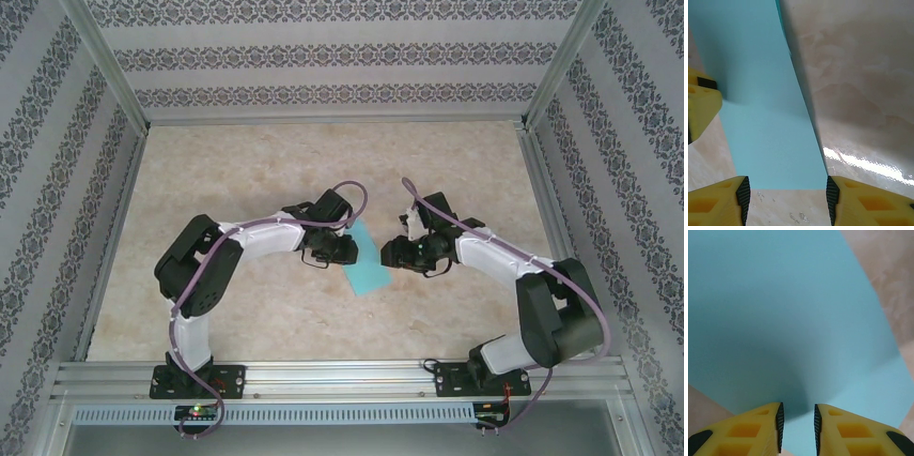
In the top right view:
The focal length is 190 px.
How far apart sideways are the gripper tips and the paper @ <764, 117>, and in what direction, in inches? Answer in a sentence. For the fingers to line up with the paper @ <764, 117>, the hand should shift 0.8 in left.
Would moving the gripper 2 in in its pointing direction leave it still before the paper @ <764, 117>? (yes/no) yes
